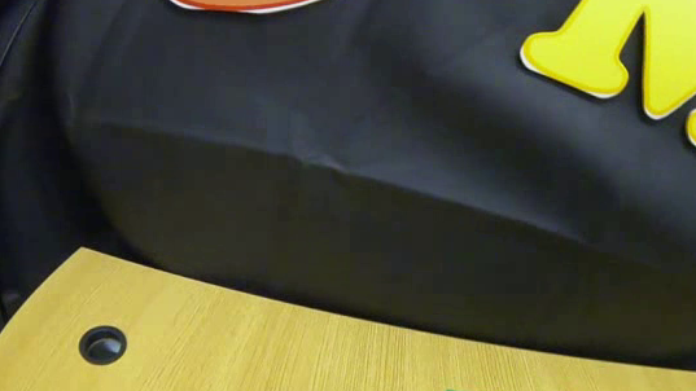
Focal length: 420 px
1. Based on this photo, what's the distance between the spot at pixel (517, 242) and the spot at pixel (495, 136)? [millimetres] Answer in JSON.
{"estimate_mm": 125}
2. Estimate the distance from the camera to the spot at pixel (517, 242). [millimetres] Answer in JSON.
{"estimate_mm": 386}
3. what is distance of the spot at pixel (539, 306) to the camera
[millimetres] Answer in JSON.
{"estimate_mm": 409}
4. What's the z-distance of the spot at pixel (526, 51) from the camera? [millimetres] Answer in JSON.
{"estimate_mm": 344}
5. Give me the range from the camera to the spot at pixel (389, 69). [millimetres] Answer in JSON.
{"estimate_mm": 374}
6. Checking: how far is the spot at pixel (539, 306) from the spot at pixel (526, 51)? [millimetres] Answer in JSON.
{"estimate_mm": 314}
